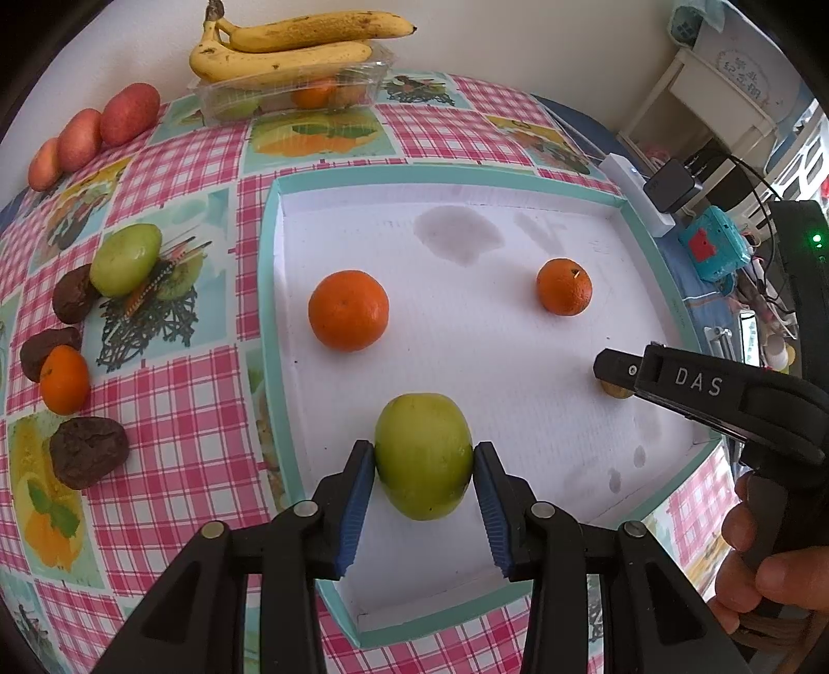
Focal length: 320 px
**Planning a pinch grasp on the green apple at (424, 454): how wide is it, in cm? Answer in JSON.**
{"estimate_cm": 3.4}

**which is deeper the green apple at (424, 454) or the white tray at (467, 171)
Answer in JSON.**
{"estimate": "white tray"}

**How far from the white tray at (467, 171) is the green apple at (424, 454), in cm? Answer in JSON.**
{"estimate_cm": 16.2}

